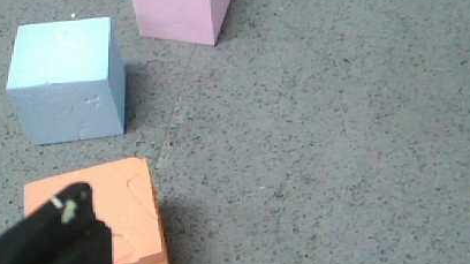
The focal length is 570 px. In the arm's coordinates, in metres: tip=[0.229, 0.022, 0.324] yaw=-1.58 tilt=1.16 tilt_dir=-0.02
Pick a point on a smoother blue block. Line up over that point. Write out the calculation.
Smoother blue block: at (68, 80)
Where the gripper would land: below the image
Error right in the image ~ -0.135 m
Error up in the image ~ 0.186 m
Image right, in the arm's axes = (cos(yaw), sin(yaw)) = (cos(-1.58), sin(-1.58)) = (-0.009, -1.000)
Image up, in the arm's axes = (-sin(yaw), cos(yaw)) = (1.000, -0.009)
Move = error right * image right + error up * image up = -0.135 * (-0.009, -1.000) + 0.186 * (1.000, -0.009) = (0.187, 0.133) m
Goal = tip + move = (0.229, 0.022) + (0.187, 0.133) = (0.416, 0.155) m
Distance to move = sqrt(0.187**2 + 0.133**2) = 0.229 m
Lined up to begin with (within 0.02 m)? 0.229 >= 0.02, so no
